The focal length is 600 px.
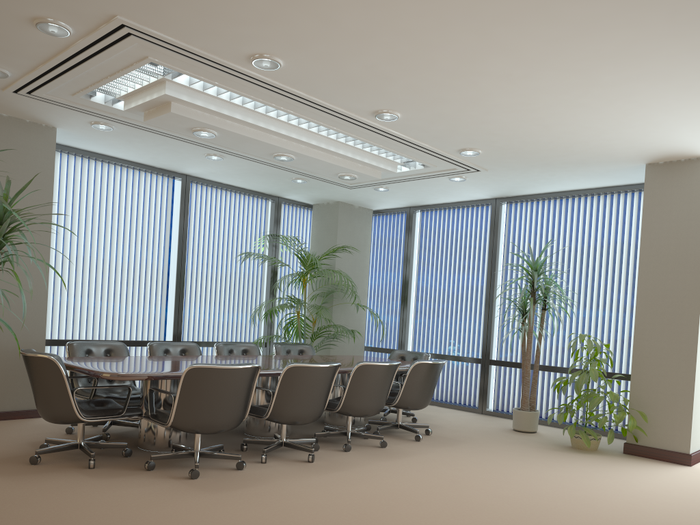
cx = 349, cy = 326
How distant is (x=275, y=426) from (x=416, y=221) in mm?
4738

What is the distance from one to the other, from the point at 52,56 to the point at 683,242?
5.86 metres

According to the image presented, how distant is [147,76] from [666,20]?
3716mm

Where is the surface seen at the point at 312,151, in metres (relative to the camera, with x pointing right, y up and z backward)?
(-0.38, 1.78, -6.13)

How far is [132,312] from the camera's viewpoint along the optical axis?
7819mm

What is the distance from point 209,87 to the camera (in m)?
4.91

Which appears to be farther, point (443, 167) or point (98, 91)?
point (443, 167)

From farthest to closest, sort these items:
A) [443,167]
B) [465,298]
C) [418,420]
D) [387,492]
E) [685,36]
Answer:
[465,298], [418,420], [443,167], [387,492], [685,36]

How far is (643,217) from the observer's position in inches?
248

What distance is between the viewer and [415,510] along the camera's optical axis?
13.2ft

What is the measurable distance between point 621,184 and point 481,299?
95.0 inches

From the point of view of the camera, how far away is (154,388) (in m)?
4.65

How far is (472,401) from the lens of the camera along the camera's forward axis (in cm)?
874

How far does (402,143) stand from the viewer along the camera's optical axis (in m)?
6.06

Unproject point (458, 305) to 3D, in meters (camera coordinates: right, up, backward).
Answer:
(1.62, 0.32, -9.00)

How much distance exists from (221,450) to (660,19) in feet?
14.2

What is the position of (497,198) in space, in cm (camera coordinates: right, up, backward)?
(206, 179, -843)

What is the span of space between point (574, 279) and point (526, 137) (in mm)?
2754

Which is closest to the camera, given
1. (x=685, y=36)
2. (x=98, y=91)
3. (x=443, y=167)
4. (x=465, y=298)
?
(x=685, y=36)

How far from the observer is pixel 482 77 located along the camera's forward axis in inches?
171

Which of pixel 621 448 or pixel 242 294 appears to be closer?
pixel 621 448

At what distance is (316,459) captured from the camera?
17.3 feet
